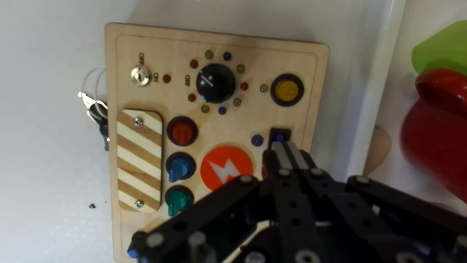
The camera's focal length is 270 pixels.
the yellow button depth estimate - 7 inches
